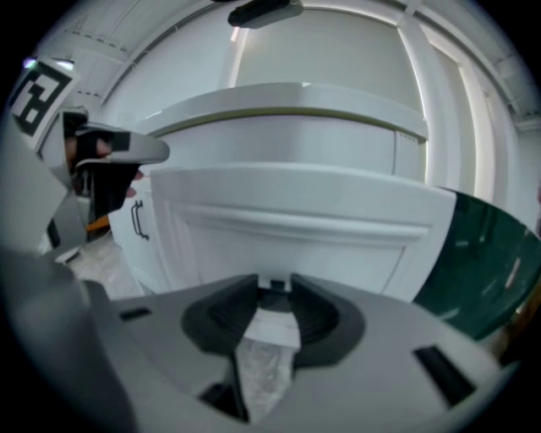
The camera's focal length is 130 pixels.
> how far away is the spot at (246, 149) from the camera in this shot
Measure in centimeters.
18.4 cm.
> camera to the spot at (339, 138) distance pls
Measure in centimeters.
15.2 cm.
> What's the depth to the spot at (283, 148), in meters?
0.173 m.
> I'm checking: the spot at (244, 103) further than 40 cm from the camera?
No.
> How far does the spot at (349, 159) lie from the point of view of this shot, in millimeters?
157 mm.
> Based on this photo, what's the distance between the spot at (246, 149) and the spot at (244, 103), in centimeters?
6.9 cm.
